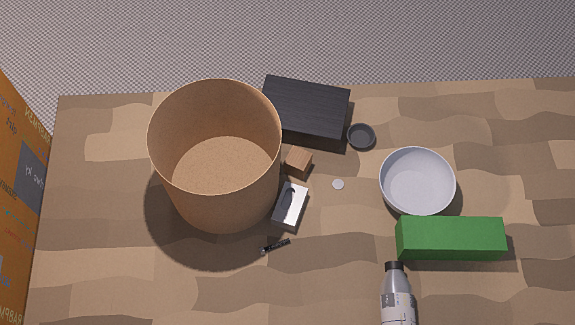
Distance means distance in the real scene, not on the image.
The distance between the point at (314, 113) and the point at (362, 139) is 4.2 in.
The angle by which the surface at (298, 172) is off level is 89 degrees.
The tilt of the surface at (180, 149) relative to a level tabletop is 88 degrees.
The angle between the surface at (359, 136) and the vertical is 90 degrees.
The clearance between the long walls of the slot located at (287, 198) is 0.6 in.
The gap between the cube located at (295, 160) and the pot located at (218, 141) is 0.4 in.
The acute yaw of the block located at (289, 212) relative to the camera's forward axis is 18 degrees.
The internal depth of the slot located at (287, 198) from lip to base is 0.5 in.
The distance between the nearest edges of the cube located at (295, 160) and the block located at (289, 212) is 0.9 in.
